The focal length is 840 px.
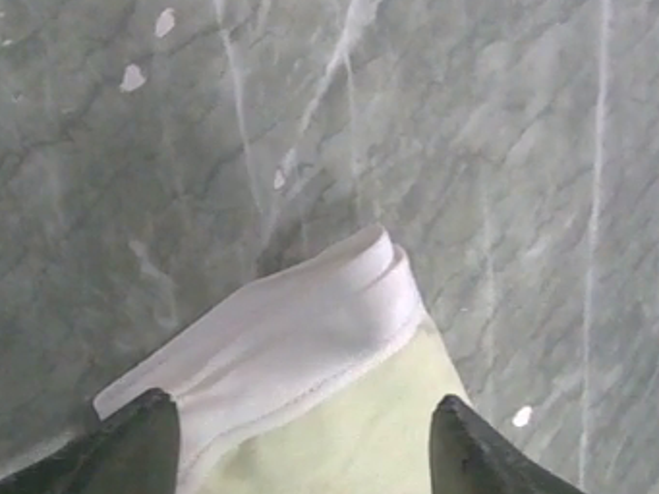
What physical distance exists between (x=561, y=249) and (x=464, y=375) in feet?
0.142

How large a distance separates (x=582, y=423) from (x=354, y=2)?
150 mm

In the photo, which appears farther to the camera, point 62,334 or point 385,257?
point 385,257

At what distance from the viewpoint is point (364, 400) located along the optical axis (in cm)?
17.8

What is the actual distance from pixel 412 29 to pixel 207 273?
0.066m

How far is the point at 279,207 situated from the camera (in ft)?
0.546

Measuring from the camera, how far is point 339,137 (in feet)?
0.561

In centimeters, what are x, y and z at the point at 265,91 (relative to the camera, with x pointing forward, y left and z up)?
(15.9, 1.2, 2.9)

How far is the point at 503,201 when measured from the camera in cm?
20.5

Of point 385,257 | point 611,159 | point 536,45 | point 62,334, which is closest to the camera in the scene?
point 62,334

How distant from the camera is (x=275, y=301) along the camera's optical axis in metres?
0.167

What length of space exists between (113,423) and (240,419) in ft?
0.144

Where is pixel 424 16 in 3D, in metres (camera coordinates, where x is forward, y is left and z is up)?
(0.177, -0.020, 0.048)

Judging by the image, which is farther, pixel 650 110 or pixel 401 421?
pixel 650 110

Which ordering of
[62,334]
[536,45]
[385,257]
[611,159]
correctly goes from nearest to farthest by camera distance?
[62,334] → [385,257] → [536,45] → [611,159]

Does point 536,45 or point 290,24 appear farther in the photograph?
point 536,45

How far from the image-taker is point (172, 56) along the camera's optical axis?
0.480 ft

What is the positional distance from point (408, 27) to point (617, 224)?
0.096m

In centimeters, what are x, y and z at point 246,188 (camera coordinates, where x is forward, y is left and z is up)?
(16.1, 1.6, 1.1)

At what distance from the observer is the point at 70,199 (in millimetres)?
141

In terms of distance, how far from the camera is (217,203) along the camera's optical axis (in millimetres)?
158

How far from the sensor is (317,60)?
0.164 meters
